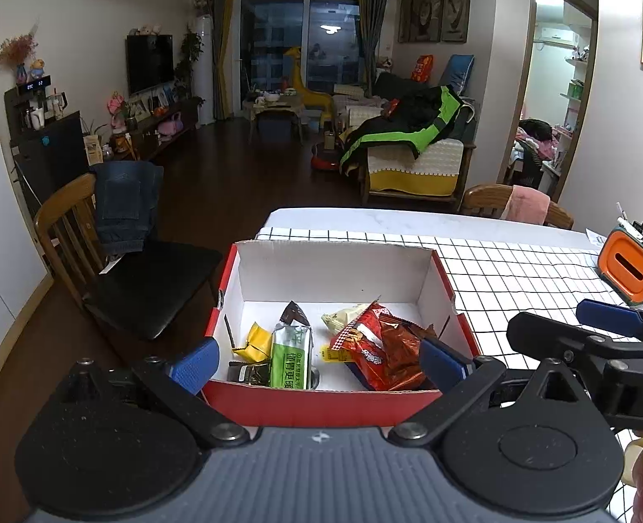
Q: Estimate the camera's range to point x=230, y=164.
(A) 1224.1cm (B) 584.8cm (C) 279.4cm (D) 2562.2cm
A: C
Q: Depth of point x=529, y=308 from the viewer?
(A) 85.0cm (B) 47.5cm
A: B
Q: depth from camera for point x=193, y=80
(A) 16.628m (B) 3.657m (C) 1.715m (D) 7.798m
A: B
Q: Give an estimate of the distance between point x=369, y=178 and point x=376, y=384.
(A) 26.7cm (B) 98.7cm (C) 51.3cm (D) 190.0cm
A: D
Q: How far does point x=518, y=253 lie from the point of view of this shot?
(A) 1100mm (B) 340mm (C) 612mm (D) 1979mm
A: C
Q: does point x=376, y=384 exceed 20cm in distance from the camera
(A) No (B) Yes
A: B
